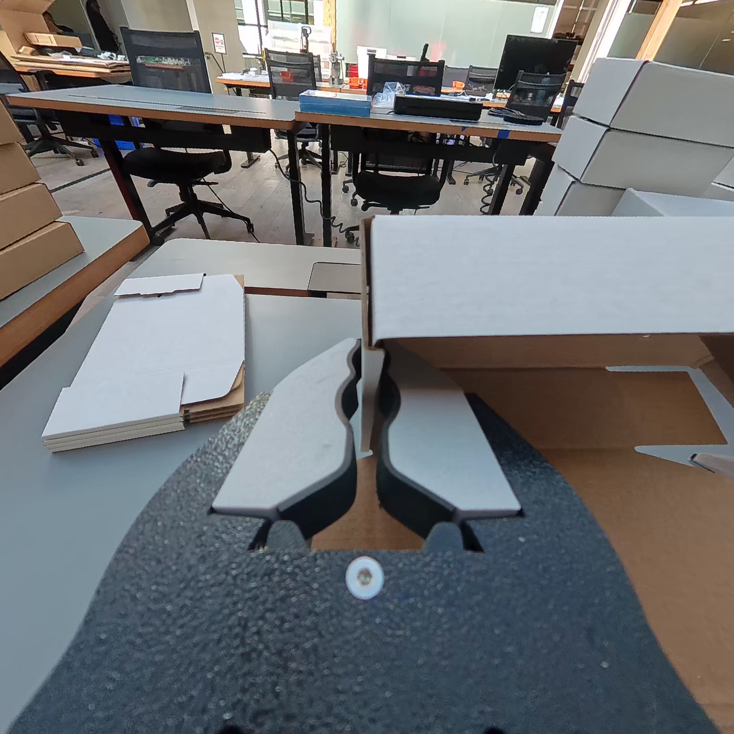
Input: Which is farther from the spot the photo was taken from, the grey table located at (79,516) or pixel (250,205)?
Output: Pixel (250,205).
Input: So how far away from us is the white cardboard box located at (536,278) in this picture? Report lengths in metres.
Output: 0.085 metres.
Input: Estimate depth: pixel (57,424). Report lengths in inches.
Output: 9.9 inches.
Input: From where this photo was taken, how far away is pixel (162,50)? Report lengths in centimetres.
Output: 180.1 centimetres.
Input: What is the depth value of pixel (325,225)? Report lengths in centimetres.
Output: 193.7 centimetres.
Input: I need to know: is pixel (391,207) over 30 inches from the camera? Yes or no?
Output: Yes.
